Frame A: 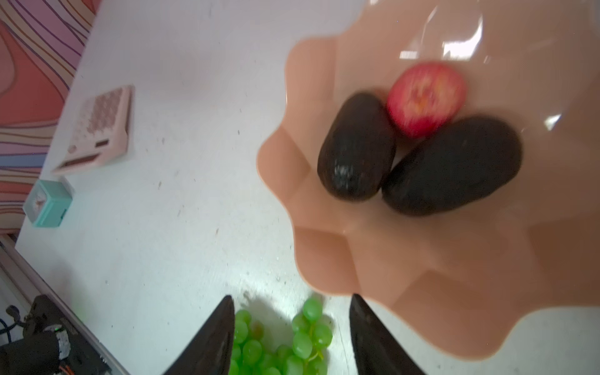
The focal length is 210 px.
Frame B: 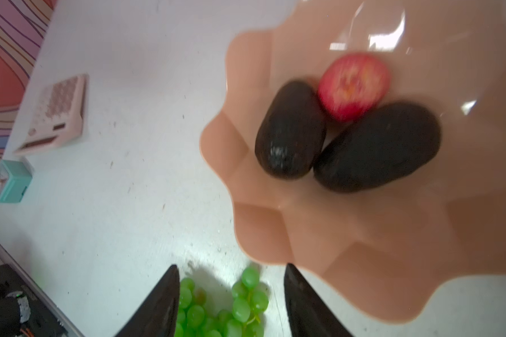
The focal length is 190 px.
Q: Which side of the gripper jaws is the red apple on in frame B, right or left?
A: right
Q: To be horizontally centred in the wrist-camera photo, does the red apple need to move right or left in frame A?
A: left
